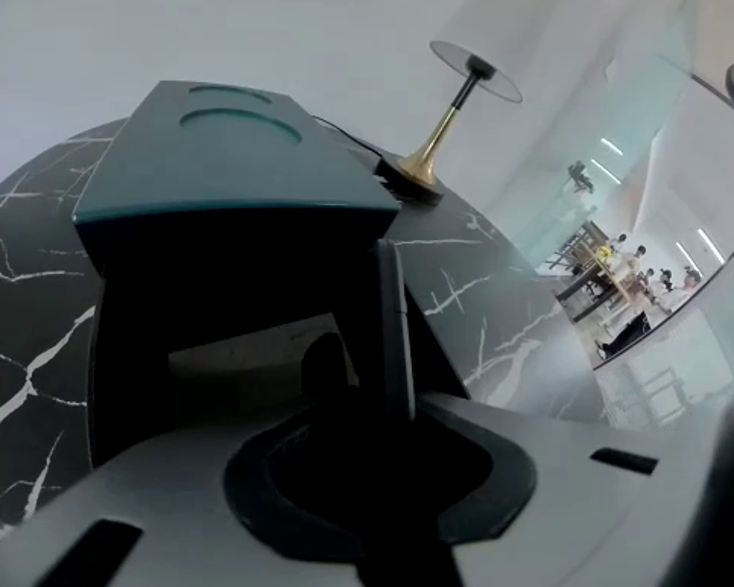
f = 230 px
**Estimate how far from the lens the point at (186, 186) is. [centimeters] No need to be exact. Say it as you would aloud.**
Seven centimetres

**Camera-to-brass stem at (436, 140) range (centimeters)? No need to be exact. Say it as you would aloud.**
Thirty-two centimetres

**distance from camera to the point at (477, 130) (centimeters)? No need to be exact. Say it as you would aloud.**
Fifty-two centimetres

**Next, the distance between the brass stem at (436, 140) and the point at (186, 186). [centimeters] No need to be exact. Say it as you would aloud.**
Thirty-eight centimetres

